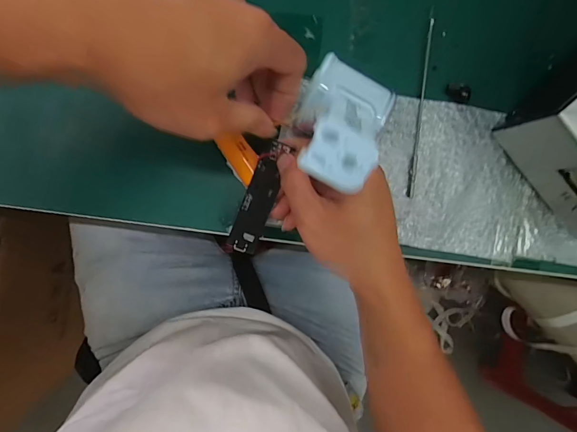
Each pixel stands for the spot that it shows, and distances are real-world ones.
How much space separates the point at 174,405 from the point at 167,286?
233 mm

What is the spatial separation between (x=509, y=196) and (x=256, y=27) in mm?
260

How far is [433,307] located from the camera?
1.08 meters

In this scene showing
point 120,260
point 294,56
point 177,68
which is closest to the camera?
point 177,68

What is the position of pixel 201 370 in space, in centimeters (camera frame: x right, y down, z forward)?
(-6.3, 11.2, 27.0)

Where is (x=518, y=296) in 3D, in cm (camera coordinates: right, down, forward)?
(42.0, 14.7, 67.8)

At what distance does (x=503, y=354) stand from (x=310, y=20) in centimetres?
116.6

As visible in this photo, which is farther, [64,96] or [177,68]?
[64,96]

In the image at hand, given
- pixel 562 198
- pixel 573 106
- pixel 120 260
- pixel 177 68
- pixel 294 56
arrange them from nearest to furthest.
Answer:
pixel 177 68, pixel 294 56, pixel 573 106, pixel 562 198, pixel 120 260

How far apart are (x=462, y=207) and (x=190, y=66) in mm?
250

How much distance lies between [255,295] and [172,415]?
8.79 inches

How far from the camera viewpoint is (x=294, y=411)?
286mm

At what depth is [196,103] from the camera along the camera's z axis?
175mm

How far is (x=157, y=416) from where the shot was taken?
8.68 inches

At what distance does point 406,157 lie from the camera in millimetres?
315

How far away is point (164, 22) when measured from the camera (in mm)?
157

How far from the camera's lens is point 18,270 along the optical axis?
63.0 cm

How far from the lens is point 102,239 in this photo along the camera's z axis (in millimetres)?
454

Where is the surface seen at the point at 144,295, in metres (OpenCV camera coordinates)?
(-0.172, 0.095, 0.441)

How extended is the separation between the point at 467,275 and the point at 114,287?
912mm

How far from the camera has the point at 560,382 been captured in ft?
3.81

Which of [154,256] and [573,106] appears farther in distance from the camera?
[154,256]

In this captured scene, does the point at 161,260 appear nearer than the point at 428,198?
No
